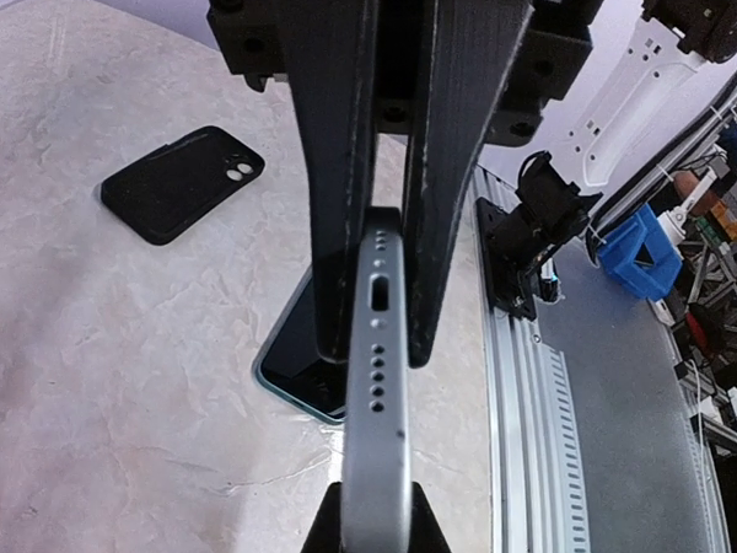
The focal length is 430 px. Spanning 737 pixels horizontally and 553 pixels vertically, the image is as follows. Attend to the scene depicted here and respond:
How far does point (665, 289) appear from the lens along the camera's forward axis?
0.702m

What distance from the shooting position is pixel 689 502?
447 millimetres

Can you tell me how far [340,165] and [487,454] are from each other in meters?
0.320

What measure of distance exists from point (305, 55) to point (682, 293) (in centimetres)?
410.0

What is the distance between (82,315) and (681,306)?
3.748 meters

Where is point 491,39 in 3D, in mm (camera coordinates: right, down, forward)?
(23, -44, 71)

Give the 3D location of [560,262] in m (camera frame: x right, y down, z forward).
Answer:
(0.298, -0.023, 0.629)

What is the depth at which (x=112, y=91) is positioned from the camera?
14.21 inches

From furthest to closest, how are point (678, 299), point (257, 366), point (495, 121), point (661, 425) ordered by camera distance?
point (678, 299) → point (661, 425) → point (257, 366) → point (495, 121)

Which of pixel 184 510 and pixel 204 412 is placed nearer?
pixel 184 510

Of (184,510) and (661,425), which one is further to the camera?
(661,425)

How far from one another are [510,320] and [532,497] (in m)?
0.200

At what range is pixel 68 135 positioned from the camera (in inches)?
11.85

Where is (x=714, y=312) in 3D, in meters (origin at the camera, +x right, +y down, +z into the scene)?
(2.896, 0.287, 2.823)

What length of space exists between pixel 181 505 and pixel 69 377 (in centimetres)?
9.7

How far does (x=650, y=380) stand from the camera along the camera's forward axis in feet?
1.891

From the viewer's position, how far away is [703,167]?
57.9cm

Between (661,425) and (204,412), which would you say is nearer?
(204,412)

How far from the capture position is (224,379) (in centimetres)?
26.0

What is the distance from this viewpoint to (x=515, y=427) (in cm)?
36.3

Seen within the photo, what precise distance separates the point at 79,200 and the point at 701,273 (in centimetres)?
420.7

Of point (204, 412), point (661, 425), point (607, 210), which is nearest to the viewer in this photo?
point (204, 412)

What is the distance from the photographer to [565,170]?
1.390 feet
